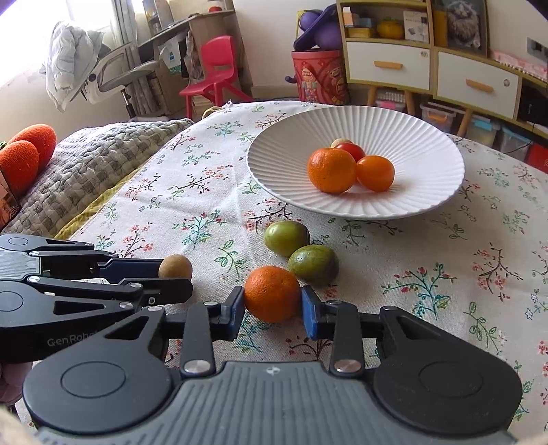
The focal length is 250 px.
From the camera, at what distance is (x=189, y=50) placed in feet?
3.903

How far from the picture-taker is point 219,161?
31.6cm

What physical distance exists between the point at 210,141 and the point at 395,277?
0.314m

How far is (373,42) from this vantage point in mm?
749

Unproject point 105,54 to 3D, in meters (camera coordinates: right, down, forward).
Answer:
(-1.015, -1.088, 1.009)

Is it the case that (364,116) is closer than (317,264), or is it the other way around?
(317,264)

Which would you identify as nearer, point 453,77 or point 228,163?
point 228,163

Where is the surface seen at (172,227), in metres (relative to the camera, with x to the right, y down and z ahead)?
(-0.100, -0.006, 0.242)

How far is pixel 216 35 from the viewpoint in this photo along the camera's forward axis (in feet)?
4.034

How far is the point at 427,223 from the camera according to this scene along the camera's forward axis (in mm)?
188

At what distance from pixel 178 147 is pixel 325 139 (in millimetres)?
223

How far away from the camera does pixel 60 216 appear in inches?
11.39

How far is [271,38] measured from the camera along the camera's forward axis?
120.1cm

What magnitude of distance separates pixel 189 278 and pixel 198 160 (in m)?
0.208

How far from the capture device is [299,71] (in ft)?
3.392

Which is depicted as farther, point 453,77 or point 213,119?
point 453,77

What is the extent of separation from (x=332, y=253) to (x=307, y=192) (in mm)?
64

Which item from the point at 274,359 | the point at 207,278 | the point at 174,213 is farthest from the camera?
the point at 174,213

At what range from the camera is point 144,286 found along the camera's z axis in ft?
0.449

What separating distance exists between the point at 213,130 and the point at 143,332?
0.369 metres

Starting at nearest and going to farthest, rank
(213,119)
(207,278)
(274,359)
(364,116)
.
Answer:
1. (274,359)
2. (207,278)
3. (364,116)
4. (213,119)

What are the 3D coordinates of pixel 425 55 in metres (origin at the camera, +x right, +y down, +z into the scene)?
(0.586, -0.679, 0.664)

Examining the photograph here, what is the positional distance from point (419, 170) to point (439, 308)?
0.437ft
